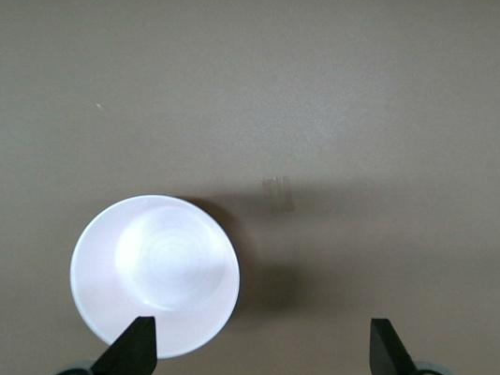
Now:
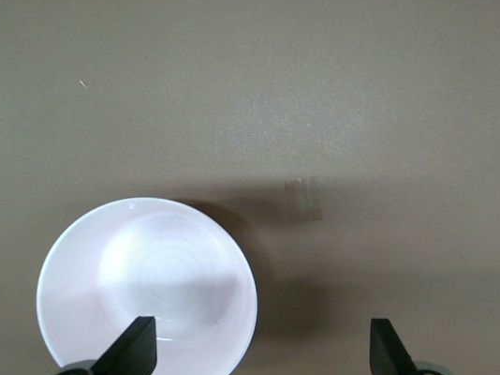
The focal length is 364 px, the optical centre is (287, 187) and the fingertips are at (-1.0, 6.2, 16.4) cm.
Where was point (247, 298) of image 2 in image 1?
[233, 276]
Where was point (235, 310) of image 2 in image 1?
[223, 286]
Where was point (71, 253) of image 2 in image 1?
[95, 241]
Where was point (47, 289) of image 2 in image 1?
[77, 271]
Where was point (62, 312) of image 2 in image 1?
[90, 291]
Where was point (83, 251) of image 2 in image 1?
[104, 240]
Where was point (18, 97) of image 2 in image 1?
[48, 118]
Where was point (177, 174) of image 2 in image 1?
[176, 176]
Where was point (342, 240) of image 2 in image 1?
[312, 227]
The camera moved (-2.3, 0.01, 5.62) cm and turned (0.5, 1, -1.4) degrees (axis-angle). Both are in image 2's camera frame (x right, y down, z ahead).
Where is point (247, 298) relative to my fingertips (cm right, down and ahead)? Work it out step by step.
Match in image 1: (233, 276)
Lens distortion: small
Without the rotation = (233, 276) rotated by (-0.5, -1, 1.4) degrees = (224, 278)
Parallax in x = 224 - 247 = -23 px
Pixels from centre = 224 - 287 = -63 px
Depth = (focal length * move right - pixels from centre * move ahead) / parallax = (364 * (-2.3) - (-63) * 5.62) / (-23) = (-837.2 - (-354.06)) / (-23) = -483.14 / (-23) = 21.0 cm
Right of the camera = (x - centre x) * depth / focal length = (247 - 287) * 21.0 / 364 = -2.3 cm
Down from the camera = (y - centre y) * depth / focal length = (298 - 187) * 21.0 / 364 = 6.4 cm
From the fingertips = (right, down, depth) - fingertips = (-2.3, 6.4, 21.0) - (-1.0, 6.2, 16.4) = (-1.3, 0.2, 4.6) cm
Between the fingers? no
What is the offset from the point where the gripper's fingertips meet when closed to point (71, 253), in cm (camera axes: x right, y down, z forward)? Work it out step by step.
Match in image 1: (95, 241)
Lens distortion: small
Without the rotation = (95, 241) rotated by (-0.5, -1, 1.4) degrees = (85, 240)
Parallax in x = 85 - 71 = 14 px
Pixels from centre = 85 - 287 = -202 px
Depth = (focal length * move right - pixels from centre * move ahead) / parallax = (364 * (-2.3) - (-202) * 5.62) / 14 = (-837.2 - (-1135.24)) / 14 = 298.04 / 14 = 21.3 cm
Right of the camera: about -12.8 cm
Down from the camera: about 3.8 cm
From the fingertips = (right, down, depth) - fingertips = (-12.8, 3.8, 21.3) - (-1.0, 6.2, 16.4) = (-11.8, -2.4, 4.9) cm
Between the fingers? no
